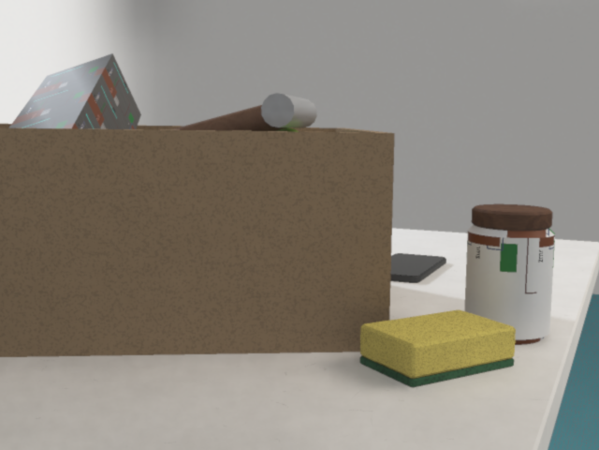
Q1. Can you estimate how far the jar at x=511, y=268 is from the phone at x=414, y=266 in inches?
A1. 12.1

Q2. Next: the sponge at x=436, y=347 or the phone at x=414, y=266, which is closer to the camera?
A2. sponge

Q3. Depth of the jar at x=511, y=268 from the viewer in inches?
A3. 24.4

Q4. Which of the surface at x=561, y=300 or the surface at x=129, y=277 is the shorter distance from the camera?
A4. surface at x=129, y=277

Q5. For the surface at x=420, y=279 and the surface at x=346, y=171, how much farther from the camera is the first in inches?
A5. 11.1

Q6. Report the point-to-point distance between the surface at x=202, y=341 and the sponge at x=436, y=347. Answer in inches.
A6. 7.1

